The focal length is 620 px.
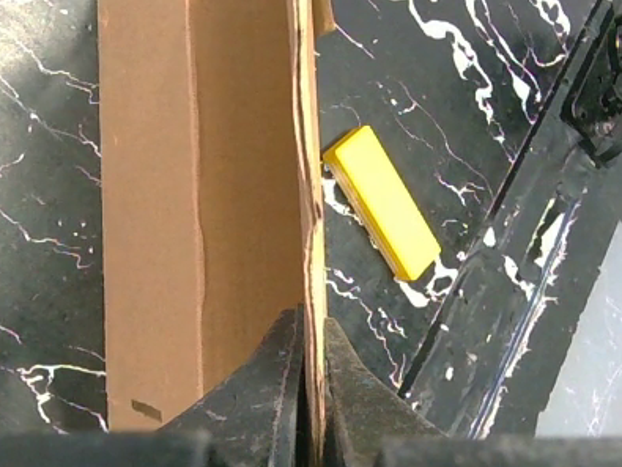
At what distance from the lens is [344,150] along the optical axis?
0.327 metres

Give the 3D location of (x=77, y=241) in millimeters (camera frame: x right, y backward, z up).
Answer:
(-98, -261, -3)

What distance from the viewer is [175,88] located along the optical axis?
0.649 ft

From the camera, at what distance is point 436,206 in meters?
0.381

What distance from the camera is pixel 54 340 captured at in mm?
253

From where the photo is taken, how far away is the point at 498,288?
0.414m

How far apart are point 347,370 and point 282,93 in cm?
11.9

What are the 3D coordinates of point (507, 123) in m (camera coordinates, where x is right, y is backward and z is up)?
(0.136, -0.426, 0.076)

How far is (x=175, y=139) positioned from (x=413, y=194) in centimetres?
20.2

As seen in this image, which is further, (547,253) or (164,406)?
(547,253)

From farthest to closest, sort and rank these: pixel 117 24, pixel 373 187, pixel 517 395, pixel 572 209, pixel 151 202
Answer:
pixel 572 209 > pixel 517 395 > pixel 373 187 > pixel 117 24 > pixel 151 202

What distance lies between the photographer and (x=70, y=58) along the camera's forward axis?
264mm

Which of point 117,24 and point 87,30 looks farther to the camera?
point 87,30

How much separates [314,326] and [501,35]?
0.374 metres

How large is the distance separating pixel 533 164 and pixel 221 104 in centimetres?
31.4

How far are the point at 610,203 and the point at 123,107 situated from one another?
0.403 meters

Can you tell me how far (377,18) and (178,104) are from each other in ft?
0.669

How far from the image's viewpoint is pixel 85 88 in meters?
0.267

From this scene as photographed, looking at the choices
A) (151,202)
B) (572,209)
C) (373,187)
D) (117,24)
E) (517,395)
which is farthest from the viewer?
(572,209)

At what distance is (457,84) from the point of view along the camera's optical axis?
0.399m

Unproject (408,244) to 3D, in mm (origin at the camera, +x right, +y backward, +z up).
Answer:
(55, -347, -6)

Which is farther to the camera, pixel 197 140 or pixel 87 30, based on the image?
pixel 87 30

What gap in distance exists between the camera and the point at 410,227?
34.8cm
